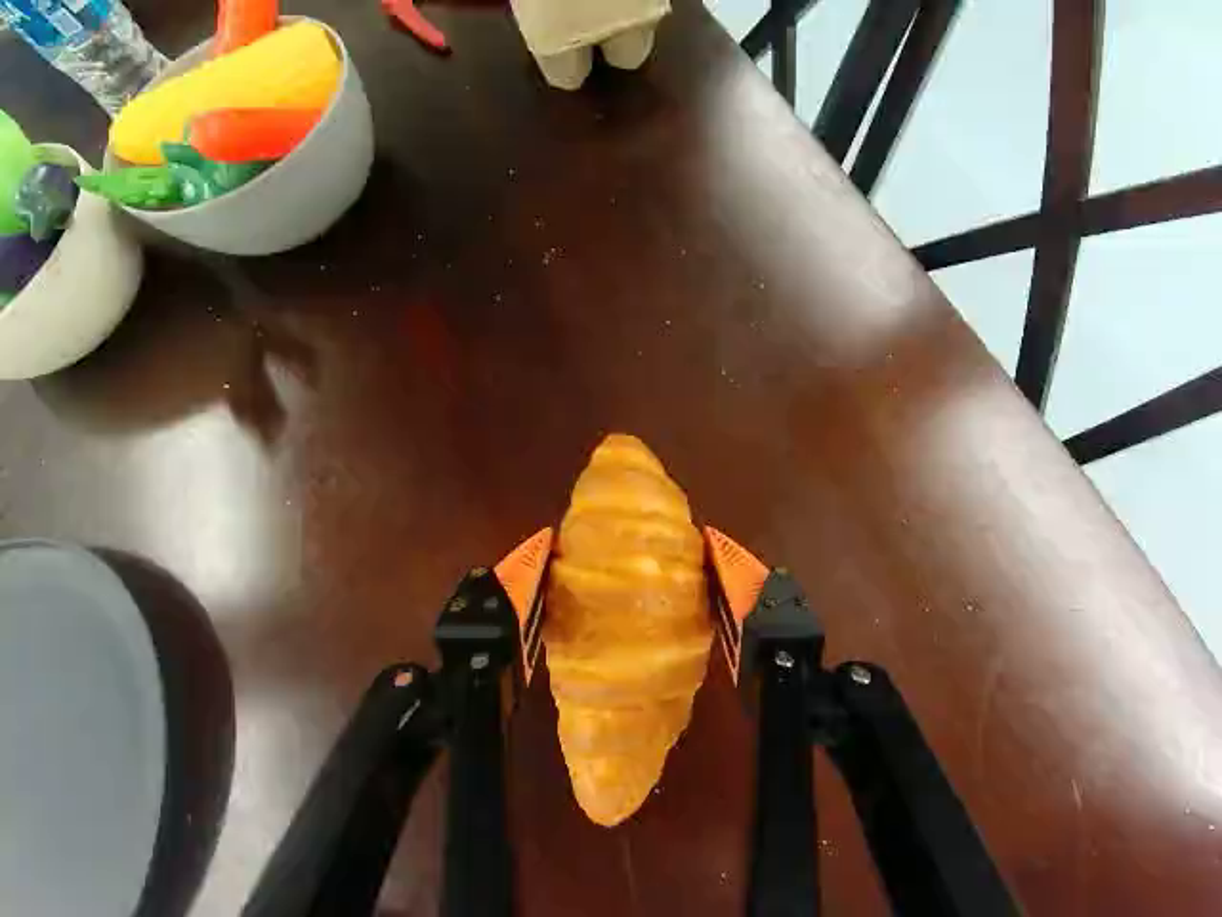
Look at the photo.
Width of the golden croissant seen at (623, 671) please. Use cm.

5.9 cm wide.

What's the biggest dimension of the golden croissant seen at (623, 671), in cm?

Approximately 13.2 cm.

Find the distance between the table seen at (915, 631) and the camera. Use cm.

19.8 cm or so.

